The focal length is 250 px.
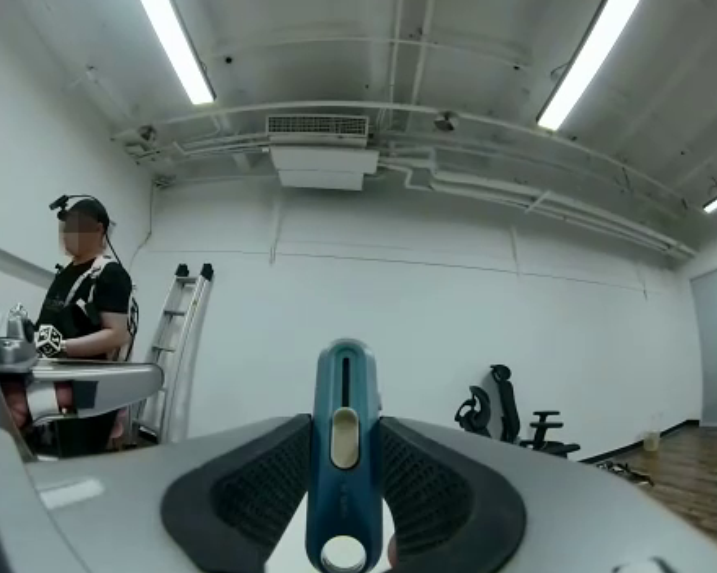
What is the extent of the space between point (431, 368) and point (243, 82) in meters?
3.066

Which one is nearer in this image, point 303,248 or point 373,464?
point 373,464

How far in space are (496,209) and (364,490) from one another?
10.171 feet

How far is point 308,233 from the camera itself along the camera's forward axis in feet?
8.296

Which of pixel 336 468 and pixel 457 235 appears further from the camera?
pixel 457 235

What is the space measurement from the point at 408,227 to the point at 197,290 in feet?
7.260

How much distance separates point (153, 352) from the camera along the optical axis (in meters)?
1.991

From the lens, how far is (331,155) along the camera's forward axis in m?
2.046

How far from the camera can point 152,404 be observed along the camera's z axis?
1.806m

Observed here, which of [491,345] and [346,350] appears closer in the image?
[346,350]

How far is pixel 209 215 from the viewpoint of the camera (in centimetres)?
263.1

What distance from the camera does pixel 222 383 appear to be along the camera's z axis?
6.578 feet

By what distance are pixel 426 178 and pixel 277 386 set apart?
2353mm

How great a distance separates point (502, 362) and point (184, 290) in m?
3.271

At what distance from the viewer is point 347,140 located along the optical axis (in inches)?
77.69

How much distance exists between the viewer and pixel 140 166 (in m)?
2.280

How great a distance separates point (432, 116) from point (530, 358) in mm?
2467

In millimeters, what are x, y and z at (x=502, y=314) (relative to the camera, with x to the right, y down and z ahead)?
(1400, 263, 2230)

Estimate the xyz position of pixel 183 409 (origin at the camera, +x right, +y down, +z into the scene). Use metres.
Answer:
(-1.665, 1.162, 1.889)

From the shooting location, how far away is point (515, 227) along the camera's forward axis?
2521 millimetres

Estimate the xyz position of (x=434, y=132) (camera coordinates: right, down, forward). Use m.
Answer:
(0.733, -1.478, 2.156)
